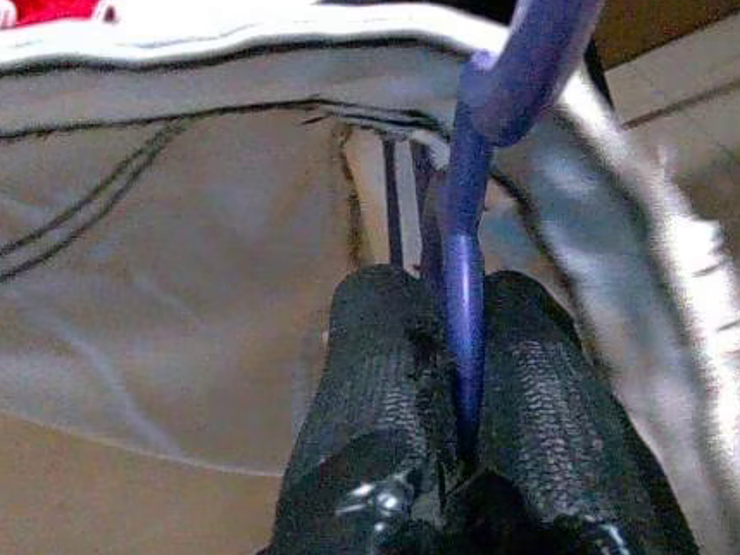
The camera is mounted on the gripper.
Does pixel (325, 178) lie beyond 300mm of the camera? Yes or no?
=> no
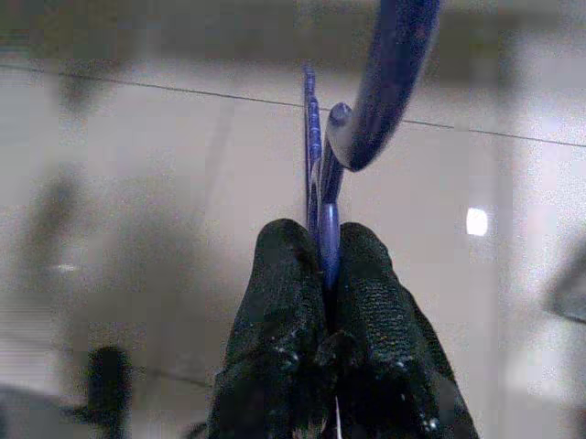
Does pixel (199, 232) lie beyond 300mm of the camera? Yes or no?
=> yes
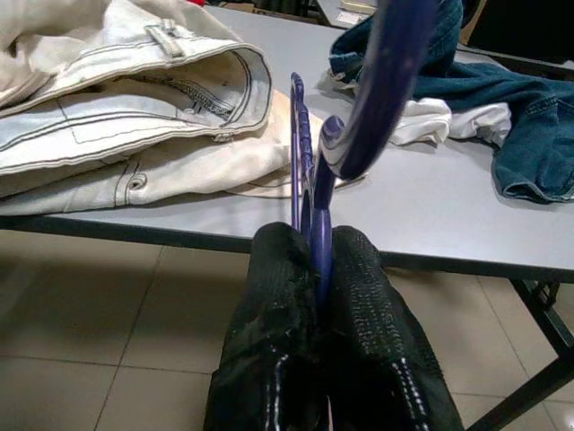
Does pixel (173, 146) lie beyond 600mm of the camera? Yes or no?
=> no
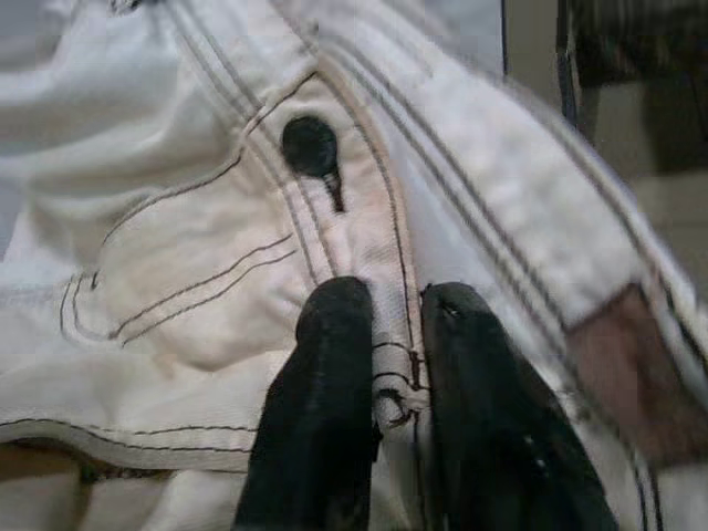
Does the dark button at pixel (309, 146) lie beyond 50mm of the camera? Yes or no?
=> yes
